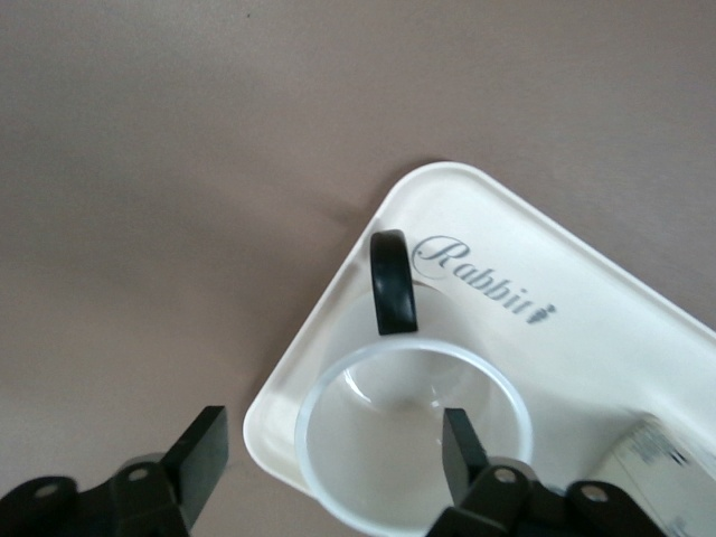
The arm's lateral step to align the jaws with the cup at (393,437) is 3 centimetres right.
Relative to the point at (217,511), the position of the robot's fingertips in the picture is higher.
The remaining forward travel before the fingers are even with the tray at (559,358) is 9 centimetres.
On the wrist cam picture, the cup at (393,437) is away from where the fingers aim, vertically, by 4 centimetres down.
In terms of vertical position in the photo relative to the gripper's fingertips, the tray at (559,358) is further up.
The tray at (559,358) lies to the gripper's right.
